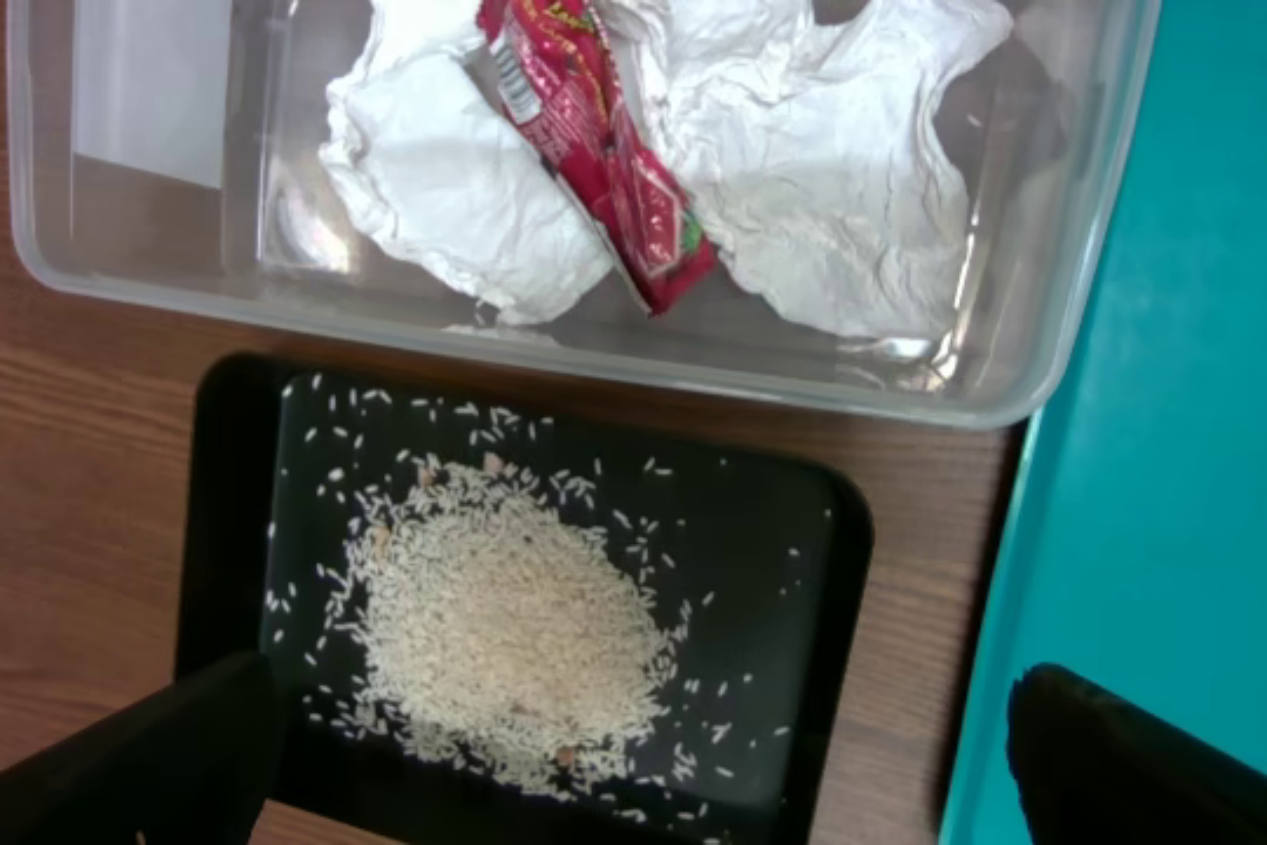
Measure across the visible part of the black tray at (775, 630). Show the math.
Actual size ≈ 27.6 cm
Edge pixels: (183, 569), (835, 696)
Apparent size = √((835 − 183)² + (696 − 569)²) = 664 px
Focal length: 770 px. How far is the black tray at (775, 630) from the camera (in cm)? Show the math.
Distance = focal length × actual size ÷ apparent size = 770 × 27.6 ÷ 664 = 32.0 cm
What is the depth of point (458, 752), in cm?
34.1
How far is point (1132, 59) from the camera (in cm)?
17.0
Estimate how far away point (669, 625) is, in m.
0.31
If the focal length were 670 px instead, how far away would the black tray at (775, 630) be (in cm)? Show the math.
Distance = focal length × actual size ÷ apparent size = 670 × 27.6 ÷ 664 = 27.8 cm
